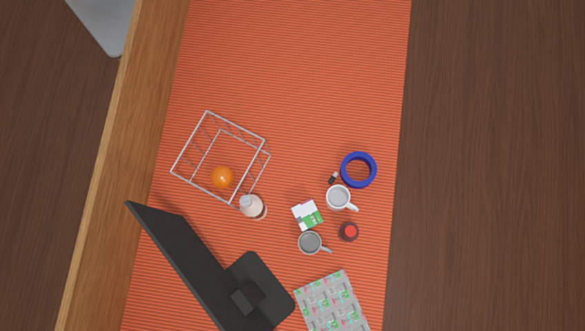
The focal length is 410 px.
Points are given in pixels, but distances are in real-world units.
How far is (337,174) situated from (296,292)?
0.370 meters

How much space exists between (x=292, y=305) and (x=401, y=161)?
1062 millimetres

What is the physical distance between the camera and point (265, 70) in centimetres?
134.9

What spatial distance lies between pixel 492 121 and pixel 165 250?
178.7 centimetres

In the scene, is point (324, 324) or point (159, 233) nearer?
point (159, 233)

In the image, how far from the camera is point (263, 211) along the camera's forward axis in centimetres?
118.2

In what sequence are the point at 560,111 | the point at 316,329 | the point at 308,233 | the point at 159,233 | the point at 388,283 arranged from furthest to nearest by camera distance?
the point at 560,111 > the point at 388,283 > the point at 308,233 > the point at 316,329 > the point at 159,233

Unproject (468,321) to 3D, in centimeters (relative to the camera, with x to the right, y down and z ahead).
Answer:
(78.3, 69.4, 183.0)

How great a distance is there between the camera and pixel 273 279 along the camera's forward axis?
3.932 feet

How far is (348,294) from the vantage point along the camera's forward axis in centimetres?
116.9

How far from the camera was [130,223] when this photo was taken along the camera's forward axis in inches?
46.31

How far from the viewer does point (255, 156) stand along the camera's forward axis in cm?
110.4

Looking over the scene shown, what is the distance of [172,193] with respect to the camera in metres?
1.276

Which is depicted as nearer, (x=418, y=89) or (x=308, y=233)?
(x=308, y=233)

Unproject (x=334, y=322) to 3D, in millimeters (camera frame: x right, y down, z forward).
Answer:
(118, 442, 1155)

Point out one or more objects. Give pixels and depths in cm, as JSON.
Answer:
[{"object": "bottle", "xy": [348, 232], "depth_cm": 110.0}, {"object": "box", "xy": [307, 215], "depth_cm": 116.8}, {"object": "mug", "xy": [311, 243], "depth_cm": 122.2}]

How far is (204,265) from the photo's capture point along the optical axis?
93.9 cm

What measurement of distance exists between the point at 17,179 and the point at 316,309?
68.46 inches
